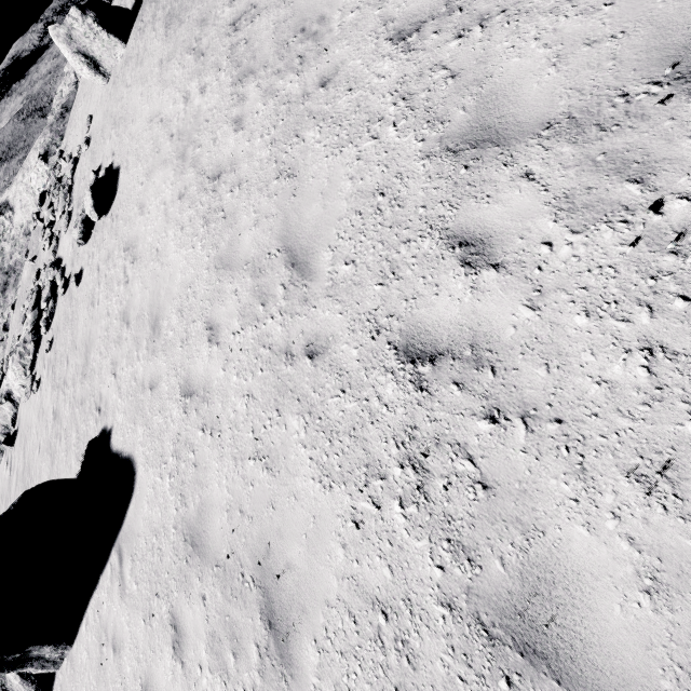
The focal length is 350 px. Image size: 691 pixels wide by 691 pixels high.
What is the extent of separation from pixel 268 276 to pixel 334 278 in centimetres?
129

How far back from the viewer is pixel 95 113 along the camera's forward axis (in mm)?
16672

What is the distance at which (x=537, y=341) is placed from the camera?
2.71 m

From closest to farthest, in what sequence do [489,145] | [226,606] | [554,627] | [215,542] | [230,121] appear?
1. [554,627]
2. [489,145]
3. [226,606]
4. [215,542]
5. [230,121]

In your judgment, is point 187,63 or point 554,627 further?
point 187,63

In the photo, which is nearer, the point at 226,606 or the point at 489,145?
the point at 489,145

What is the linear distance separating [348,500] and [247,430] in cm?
179

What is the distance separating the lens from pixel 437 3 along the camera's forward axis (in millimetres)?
4172

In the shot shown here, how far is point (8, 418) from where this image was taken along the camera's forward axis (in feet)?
51.2

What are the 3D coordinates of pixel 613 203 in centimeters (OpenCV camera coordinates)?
(204, -108, 263)

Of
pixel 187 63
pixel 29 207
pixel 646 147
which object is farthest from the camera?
pixel 29 207

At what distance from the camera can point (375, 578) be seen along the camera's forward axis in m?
3.05

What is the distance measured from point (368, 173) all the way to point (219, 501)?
4.63 meters

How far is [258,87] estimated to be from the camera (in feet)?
21.2

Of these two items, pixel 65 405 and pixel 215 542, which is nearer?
pixel 215 542

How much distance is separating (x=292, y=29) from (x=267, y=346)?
588 centimetres

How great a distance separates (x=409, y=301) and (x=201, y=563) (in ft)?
14.2

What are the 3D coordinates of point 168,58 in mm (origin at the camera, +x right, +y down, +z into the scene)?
(-5333, -8660, 10438)

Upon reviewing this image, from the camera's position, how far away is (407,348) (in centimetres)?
337

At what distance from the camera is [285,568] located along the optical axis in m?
3.68

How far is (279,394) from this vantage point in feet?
14.2

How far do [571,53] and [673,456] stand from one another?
3.43 m

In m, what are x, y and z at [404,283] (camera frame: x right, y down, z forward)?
(0.61, -0.64, 3.56)
